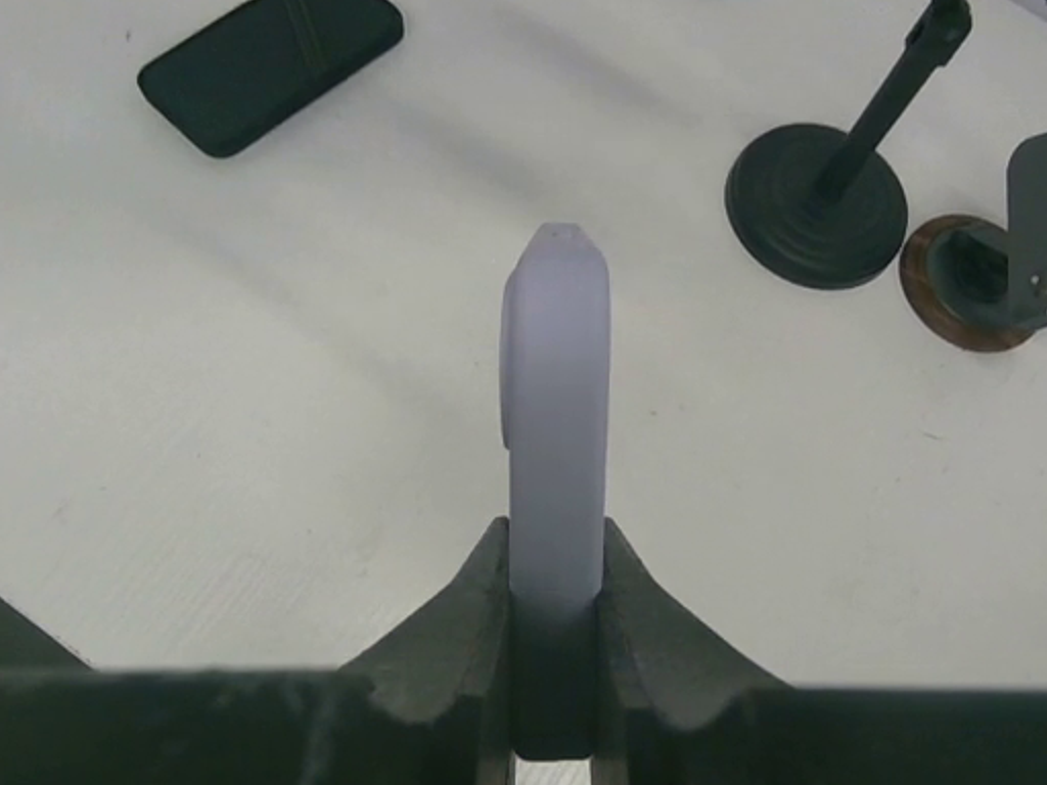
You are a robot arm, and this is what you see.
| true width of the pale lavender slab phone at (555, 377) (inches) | 0.5 |
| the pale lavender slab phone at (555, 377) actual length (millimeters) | 73 |
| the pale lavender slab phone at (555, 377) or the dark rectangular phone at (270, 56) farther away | dark rectangular phone |
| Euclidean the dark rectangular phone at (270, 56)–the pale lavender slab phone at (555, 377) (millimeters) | 458 |
